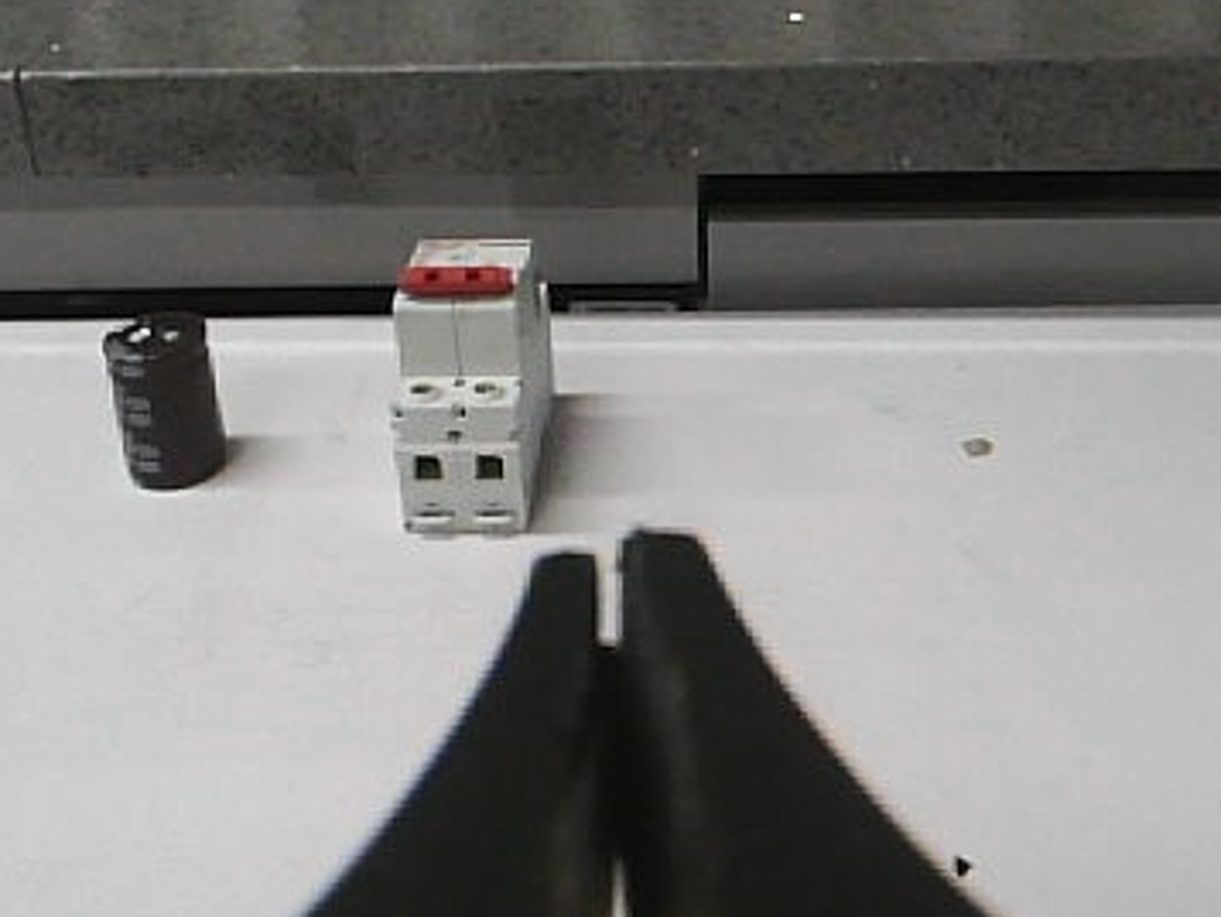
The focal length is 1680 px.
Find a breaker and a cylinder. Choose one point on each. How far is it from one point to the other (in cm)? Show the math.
Breaker: at (473, 391), depth ≈ 46.9 cm
Cylinder: at (155, 357), depth ≈ 49.3 cm
Offset across the image ≈ 9.5 cm
Depth offset = 49.3 − 46.9 = 2.4 cm
Total distance = √(offset across the image² + depth offset²) = √(9.5² + 2.4²) = 9.8 cm
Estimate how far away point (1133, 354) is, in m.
0.56
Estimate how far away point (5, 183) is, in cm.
60.8
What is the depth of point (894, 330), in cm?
58.5
